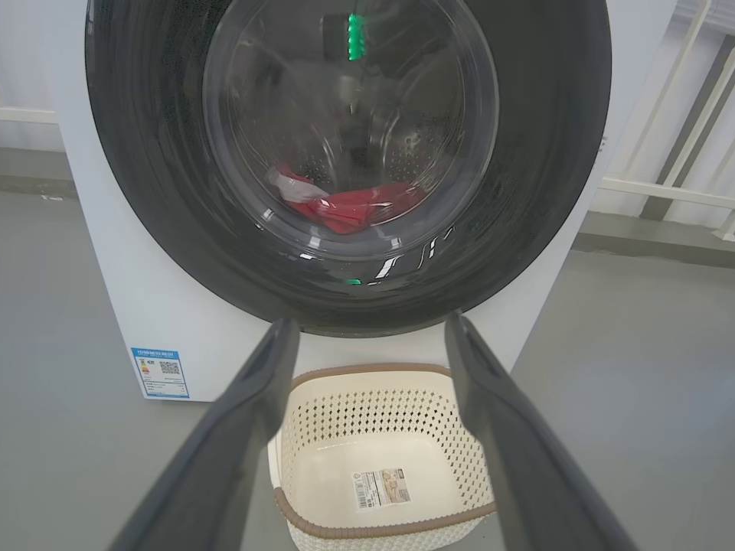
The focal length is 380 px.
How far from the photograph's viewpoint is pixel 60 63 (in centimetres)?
36.0

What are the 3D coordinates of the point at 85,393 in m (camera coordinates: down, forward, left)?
(0.207, 0.632, 0.492)

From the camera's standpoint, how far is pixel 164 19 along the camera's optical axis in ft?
1.07

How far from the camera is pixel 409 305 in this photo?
46.4cm

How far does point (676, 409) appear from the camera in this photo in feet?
2.51

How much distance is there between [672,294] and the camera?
120.7cm

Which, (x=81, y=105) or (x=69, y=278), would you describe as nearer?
(x=81, y=105)

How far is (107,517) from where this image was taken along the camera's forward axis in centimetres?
47.5

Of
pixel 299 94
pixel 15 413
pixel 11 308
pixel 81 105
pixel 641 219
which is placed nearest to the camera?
pixel 81 105

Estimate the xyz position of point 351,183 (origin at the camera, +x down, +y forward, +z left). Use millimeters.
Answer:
(-128, 534, 23)

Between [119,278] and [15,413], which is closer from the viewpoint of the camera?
[119,278]

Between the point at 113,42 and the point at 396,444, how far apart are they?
633 mm

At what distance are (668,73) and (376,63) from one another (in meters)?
1.40

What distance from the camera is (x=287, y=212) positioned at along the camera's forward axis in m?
0.52

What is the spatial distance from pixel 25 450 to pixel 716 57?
2120 millimetres

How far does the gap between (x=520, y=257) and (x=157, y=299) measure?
472 millimetres

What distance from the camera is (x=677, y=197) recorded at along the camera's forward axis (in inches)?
57.93

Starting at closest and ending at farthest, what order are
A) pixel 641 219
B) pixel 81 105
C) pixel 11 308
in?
pixel 81 105
pixel 11 308
pixel 641 219

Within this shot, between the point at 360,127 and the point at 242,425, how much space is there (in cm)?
46.7

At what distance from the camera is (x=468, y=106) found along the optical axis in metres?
0.42

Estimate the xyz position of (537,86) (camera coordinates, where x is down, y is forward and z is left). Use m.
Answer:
(-0.178, 0.354, -0.160)

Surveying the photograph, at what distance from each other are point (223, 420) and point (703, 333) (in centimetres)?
138.9

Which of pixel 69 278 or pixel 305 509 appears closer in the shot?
pixel 305 509
